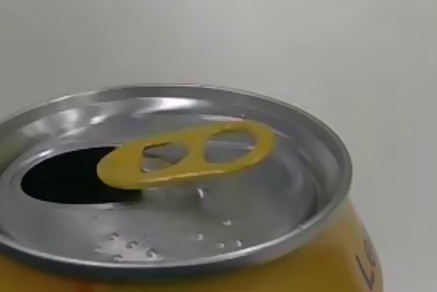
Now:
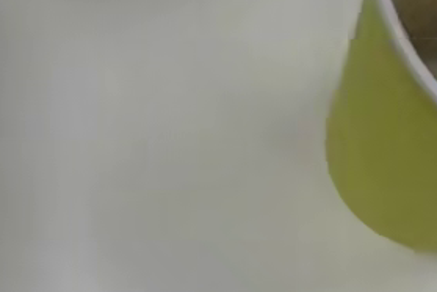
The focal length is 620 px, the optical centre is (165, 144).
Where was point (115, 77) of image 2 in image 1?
[262, 15]
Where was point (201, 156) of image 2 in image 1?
[406, 72]
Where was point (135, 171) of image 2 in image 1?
[323, 102]
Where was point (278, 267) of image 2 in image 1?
out of view
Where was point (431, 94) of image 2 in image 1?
out of view
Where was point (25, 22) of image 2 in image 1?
out of view
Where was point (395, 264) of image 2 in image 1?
out of view
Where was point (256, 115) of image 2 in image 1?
out of view
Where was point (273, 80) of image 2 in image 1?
out of view
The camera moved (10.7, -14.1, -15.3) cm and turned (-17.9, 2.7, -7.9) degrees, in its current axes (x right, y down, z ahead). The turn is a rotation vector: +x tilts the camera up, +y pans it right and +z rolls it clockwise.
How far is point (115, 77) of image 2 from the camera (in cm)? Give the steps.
In image 1: (262, 15)
Lens distortion: small
Corrected for the turn = (262, 15) rotated by (17.9, -2.7, 7.9) degrees = (275, -191)
Parallax in y = -191 - 77 = -268 px
Pixels from centre = -191 - 144 = -335 px
Depth = (focal length * move down - pixels from centre * move ahead) / parallax = (620 * (-14.1) - (-335) * (-15.3)) / (-268) = (-8742 - 5125.5) / (-268) = -13867.5 / (-268) = 51.7 cm
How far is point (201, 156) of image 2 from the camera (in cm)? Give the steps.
In image 1: (406, 72)
Lens distortion: small
Corrected for the turn = (406, 72) rotated by (17.9, -2.7, 7.9) degrees = (413, -99)
Parallax in y = -99 - 156 = -255 px
Pixels from centre = -99 - 144 = -243 px
Depth = (focal length * move down - pixels from centre * move ahead) / parallax = (620 * (-14.1) - (-243) * (-15.3)) / (-255) = (-8742 - 3717.9) / (-255) = -12459.9 / (-255) = 48.9 cm
